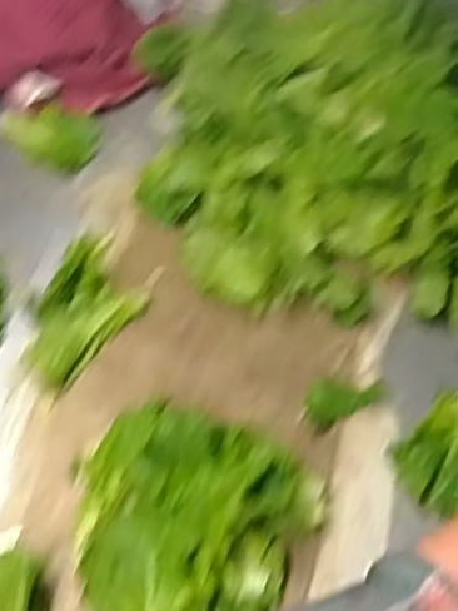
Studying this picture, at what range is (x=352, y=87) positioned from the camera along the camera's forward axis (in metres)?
0.612

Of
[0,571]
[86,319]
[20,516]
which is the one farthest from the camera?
[86,319]

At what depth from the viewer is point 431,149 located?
54.3 cm

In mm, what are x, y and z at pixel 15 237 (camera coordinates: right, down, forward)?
(-163, -52, 595)

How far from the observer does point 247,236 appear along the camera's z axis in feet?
1.784

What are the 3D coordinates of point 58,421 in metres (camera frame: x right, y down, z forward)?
(-0.111, 0.075, 0.511)

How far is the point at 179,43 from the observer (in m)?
0.655

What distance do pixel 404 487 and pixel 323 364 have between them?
0.308 ft

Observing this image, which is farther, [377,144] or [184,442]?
[377,144]

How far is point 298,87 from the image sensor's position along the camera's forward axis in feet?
2.032

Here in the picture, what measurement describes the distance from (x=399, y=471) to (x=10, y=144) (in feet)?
1.298

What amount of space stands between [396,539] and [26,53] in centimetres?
46.8

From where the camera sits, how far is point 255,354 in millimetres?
537

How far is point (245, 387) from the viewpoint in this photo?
0.515 metres

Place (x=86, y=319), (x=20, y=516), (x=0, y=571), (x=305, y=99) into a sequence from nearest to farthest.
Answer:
(x=0, y=571)
(x=20, y=516)
(x=86, y=319)
(x=305, y=99)

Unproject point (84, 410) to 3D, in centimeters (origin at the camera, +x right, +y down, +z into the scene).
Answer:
(-9.5, 6.8, 51.6)

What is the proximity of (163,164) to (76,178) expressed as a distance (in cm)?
7.5

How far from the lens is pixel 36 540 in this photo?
0.472 meters

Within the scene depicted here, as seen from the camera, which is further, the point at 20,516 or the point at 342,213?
the point at 342,213

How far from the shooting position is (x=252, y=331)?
544mm

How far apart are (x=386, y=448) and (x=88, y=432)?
0.186 m

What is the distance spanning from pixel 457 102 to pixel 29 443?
1.238 feet
